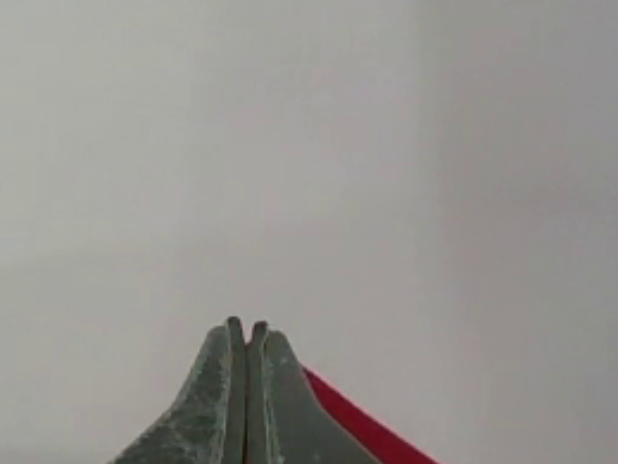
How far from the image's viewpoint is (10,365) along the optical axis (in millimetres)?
918

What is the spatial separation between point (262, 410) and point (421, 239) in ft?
2.484

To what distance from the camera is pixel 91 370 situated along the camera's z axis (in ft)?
3.013

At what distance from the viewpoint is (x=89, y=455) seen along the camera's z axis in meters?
0.958

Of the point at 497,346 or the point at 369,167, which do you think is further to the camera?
the point at 497,346

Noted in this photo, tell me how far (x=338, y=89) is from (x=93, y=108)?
0.217m

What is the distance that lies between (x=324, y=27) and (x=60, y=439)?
0.501 m

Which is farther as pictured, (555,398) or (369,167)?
(555,398)

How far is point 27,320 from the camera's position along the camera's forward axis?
898 millimetres

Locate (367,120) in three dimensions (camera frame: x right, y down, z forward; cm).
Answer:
(5.0, -9.8, 81.6)

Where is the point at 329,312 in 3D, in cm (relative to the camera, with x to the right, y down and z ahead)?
(1.8, 7.7, 88.8)

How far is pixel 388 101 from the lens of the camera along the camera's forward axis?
0.809m

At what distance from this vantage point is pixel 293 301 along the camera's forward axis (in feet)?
2.899

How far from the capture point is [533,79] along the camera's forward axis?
79.8 centimetres

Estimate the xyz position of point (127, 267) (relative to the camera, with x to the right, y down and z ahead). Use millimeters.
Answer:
(-173, 34, 875)

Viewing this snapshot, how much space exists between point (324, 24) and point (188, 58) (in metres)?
0.120

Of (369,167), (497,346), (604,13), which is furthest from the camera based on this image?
(497,346)

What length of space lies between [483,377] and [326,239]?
20.7 cm

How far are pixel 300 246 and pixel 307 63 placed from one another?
171mm

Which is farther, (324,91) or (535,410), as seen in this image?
(535,410)

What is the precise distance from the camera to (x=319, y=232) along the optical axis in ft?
2.810

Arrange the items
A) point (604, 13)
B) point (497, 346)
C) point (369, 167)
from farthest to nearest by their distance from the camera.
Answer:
point (497, 346) → point (369, 167) → point (604, 13)

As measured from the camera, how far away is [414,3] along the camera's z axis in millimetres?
777
